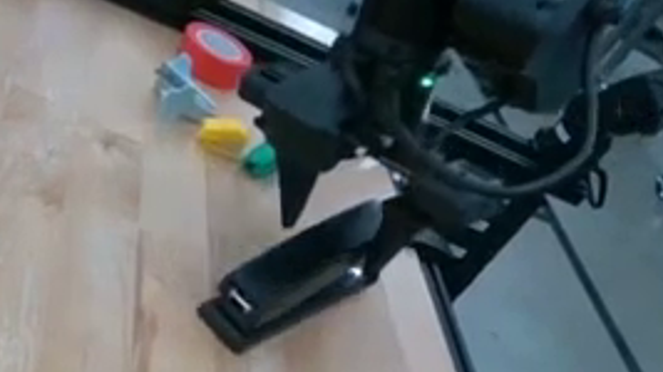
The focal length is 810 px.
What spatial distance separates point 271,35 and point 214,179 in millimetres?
263

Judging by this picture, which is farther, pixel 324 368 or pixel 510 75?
pixel 324 368

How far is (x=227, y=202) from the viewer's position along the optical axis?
56.9 centimetres

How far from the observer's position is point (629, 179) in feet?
13.10

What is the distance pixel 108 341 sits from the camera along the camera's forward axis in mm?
410

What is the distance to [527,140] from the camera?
36.85 inches

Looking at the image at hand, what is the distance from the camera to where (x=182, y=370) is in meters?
0.42

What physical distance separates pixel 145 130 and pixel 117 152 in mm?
46

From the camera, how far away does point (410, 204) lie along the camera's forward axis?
476mm

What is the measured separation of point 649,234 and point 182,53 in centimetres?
322.3

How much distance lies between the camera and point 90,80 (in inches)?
23.68

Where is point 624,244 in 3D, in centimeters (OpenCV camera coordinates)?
(118.1, 24.2, 328.2)

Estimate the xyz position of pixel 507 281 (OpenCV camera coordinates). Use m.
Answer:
(0.555, 0.306, 2.550)

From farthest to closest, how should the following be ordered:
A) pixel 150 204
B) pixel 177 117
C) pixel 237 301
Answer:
1. pixel 177 117
2. pixel 150 204
3. pixel 237 301

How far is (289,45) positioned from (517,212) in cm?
31.3

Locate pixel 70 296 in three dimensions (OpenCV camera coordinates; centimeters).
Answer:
(-13.9, 5.9, 42.1)

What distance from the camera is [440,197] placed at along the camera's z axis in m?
0.45

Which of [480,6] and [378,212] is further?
[378,212]

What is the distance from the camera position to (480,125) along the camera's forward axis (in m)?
0.91

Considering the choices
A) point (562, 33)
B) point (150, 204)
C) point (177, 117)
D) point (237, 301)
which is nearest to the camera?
point (562, 33)

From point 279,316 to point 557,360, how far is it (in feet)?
6.64

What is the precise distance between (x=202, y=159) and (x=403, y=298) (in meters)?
0.18
